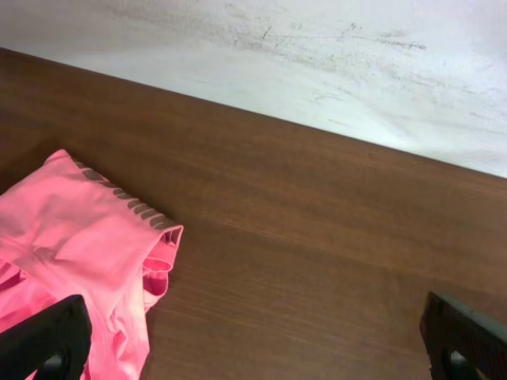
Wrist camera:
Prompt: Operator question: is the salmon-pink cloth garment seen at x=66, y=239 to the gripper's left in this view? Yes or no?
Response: yes

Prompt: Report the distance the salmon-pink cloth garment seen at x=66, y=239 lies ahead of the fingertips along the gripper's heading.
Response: Roughly 195 millimetres.

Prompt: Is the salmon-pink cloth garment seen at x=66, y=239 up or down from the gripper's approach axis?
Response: Down.

